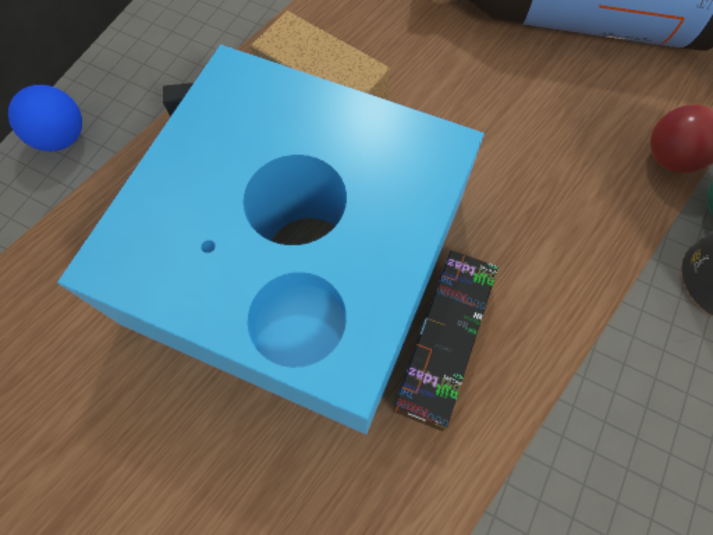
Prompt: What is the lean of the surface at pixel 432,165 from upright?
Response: 90 degrees

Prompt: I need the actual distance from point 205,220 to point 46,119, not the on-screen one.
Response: 6 in

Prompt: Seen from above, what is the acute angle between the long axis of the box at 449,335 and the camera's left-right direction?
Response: 68 degrees

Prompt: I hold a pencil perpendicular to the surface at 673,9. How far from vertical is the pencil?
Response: 72 degrees

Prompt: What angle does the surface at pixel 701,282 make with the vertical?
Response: 0 degrees

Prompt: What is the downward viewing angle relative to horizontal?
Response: 68 degrees

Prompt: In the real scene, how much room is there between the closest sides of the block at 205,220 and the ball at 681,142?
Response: 5 in

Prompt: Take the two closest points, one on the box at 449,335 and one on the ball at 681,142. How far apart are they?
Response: 5 in

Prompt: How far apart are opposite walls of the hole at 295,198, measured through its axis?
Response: 2 in

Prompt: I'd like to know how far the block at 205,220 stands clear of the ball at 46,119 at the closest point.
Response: 3 in

